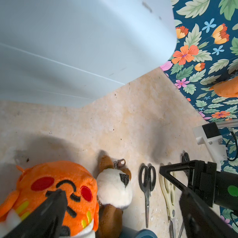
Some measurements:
How far across, left or right, is the round green sticker @ <233, 191> from the jaws (centimetres)?

15.3 centimetres right

Tell me how much farther the gripper must advance to line up with the round green sticker @ <233, 191>. I need it in centimetres.

6.3 centimetres

